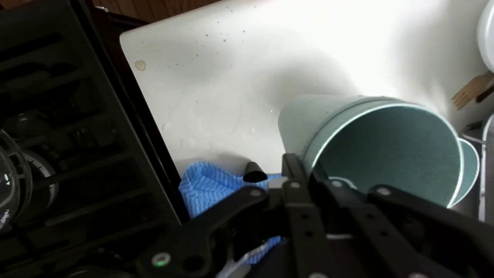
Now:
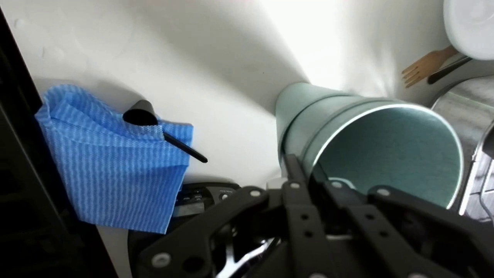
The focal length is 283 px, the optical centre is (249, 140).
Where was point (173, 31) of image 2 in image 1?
[267, 108]
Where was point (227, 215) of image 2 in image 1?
on the gripper
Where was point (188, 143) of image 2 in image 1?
hidden
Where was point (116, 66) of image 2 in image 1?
[229, 142]
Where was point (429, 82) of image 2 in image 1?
[477, 100]
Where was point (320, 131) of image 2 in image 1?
moved
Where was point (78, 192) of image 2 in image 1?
hidden
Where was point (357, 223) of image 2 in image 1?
on the gripper
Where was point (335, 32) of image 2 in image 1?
[390, 81]
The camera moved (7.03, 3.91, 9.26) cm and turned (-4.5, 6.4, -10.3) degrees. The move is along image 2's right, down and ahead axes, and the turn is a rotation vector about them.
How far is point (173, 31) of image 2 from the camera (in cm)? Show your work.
In image 1: (267, 108)
Lens distortion: small
Without the rotation = (267, 108) rotated by (4.5, -6.4, 10.3) degrees = (243, 86)
Parallax in x = 243 - 173 = 70 px
Pixels from centre = 243 - 249 = -6 px
Depth = (focal length × move right - pixels from centre × move ahead) / parallax = (283 × 7.03 - (-6) × 9.26) / 70 = (1989.49 - (-55.56)) / 70 = 2045.05 / 70 = 29.2 cm
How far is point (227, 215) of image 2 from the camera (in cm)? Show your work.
In image 1: it moves with the camera, so can't triangulate
Estimated depth ≈ 10.5 cm
